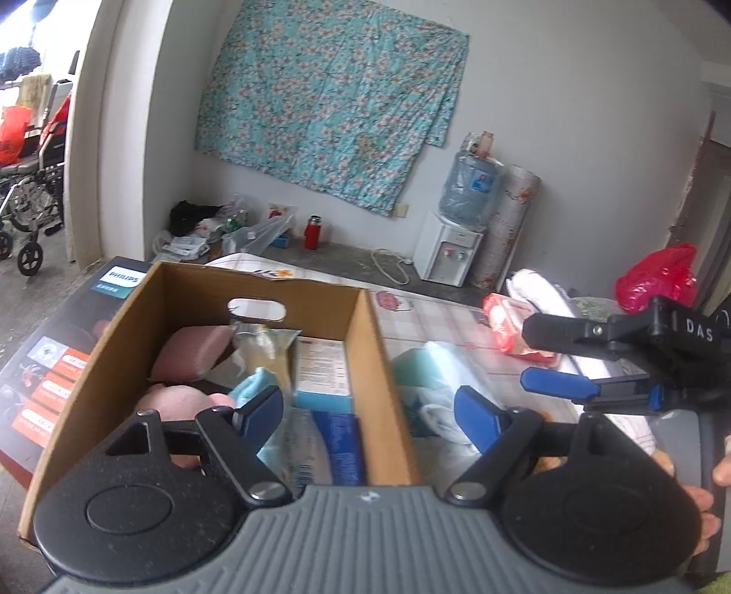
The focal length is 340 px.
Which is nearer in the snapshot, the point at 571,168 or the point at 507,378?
the point at 507,378

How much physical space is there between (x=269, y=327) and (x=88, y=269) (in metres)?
1.46

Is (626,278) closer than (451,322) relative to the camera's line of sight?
No

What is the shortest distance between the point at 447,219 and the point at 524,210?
1.654 feet

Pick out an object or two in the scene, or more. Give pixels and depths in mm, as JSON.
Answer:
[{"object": "cardboard box", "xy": [379, 366], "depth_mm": 356}]

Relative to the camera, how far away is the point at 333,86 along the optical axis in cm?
153.2

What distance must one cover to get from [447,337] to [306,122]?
153.7 cm

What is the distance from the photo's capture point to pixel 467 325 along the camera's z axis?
2.304ft

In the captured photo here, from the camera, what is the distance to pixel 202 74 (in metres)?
1.33

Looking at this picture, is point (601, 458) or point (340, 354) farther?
point (340, 354)

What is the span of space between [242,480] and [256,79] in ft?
6.42

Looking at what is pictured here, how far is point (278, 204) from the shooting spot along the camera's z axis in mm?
1871

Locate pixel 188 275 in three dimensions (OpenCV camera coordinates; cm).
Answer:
(-24.2, -5.0, 41.2)

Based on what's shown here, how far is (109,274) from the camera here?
586mm

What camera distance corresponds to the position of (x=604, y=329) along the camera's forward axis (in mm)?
123

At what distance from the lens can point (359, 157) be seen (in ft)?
5.81

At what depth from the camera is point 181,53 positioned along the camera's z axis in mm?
1034

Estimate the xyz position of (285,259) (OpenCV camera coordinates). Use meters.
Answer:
(-0.441, -0.279, 1.739)
